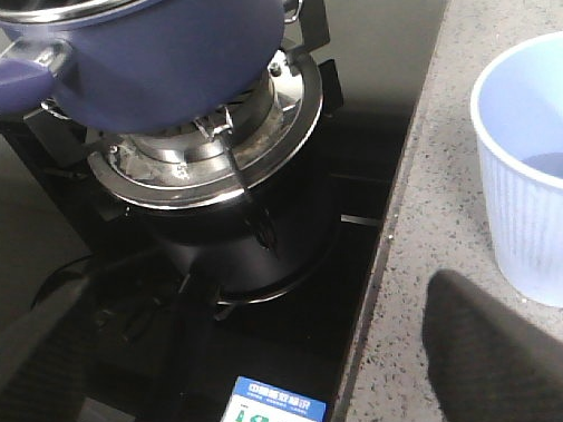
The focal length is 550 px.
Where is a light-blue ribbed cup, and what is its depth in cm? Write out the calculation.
Position in the image: (543, 100)
Opposite edges: (543, 36), (543, 303)
Size in the image = 303 - 36 = 267 px
True size: about 12.4 cm
Depth = focal length * true size / size in the image = 550 * 12.4 / 267 = 25.5 cm
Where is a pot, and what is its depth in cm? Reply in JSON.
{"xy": [142, 17], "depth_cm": 26.1}
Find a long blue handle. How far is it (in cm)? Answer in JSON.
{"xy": [6, 86], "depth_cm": 25.3}
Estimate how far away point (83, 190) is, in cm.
39.4
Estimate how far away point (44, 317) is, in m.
0.090
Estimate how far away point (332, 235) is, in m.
0.317
